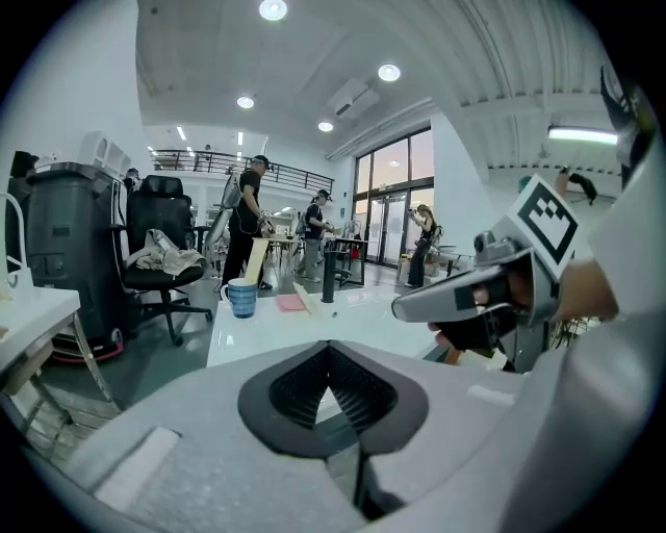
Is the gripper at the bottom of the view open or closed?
It appears partly open.
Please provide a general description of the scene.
The photo shows a bright, spacious indoor workspace with white walls, ceiling lights and a railed upper level. A white table in front of the gripper holds a mug and a few small items, while a hand at the right holds another gripper device bearing a square black-and-white marker. Several people stand at tables in the background, near tall glass doors and windows.
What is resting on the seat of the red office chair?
The chair is black; a light-coloured cloth is on it.
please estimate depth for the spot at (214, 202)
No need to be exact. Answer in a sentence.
It's 16 ft away.
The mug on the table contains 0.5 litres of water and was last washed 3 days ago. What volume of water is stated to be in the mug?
The mug is stated to contain 0.5 litres of water.
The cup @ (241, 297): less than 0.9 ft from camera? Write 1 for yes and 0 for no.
0
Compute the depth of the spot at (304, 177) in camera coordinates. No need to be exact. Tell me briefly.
Looks like 19 ft.
